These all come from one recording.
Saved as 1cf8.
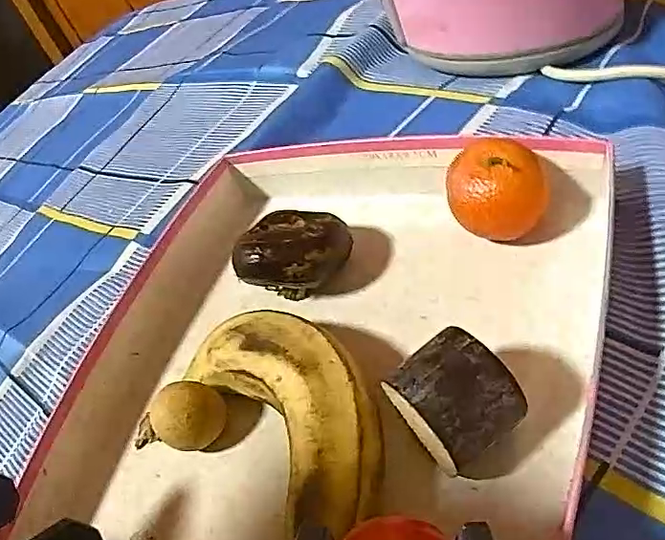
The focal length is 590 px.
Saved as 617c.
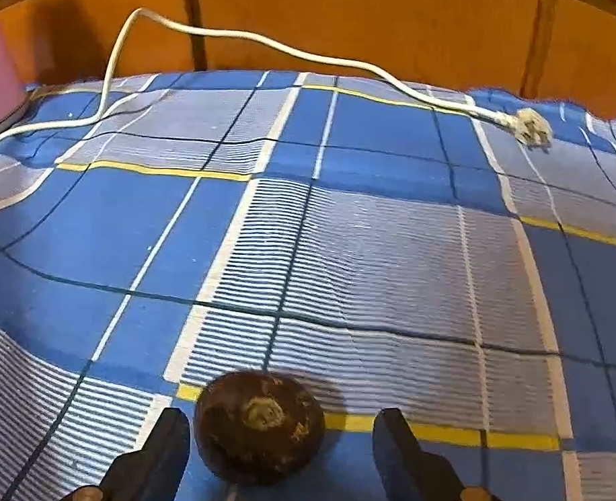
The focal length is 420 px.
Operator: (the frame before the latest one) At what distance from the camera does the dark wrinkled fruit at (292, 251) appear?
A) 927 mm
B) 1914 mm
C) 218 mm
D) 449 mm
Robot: C
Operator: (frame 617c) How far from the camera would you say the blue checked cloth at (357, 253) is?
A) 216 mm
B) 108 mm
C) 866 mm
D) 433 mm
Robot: A
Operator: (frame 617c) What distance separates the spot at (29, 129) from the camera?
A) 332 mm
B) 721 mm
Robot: A
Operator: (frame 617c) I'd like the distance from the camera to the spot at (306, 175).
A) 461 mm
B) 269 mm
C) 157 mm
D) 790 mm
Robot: B
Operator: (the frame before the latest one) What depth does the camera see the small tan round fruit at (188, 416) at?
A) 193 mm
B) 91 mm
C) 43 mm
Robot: A
